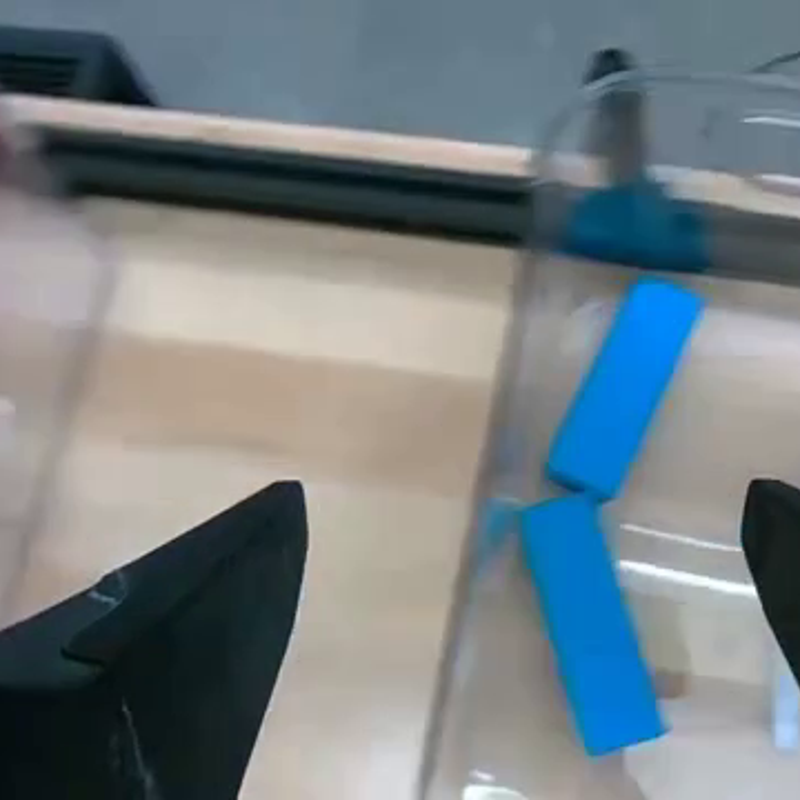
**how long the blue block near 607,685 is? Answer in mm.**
around 75 mm

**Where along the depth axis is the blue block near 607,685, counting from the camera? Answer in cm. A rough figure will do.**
Roughly 21 cm.

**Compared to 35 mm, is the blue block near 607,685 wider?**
no

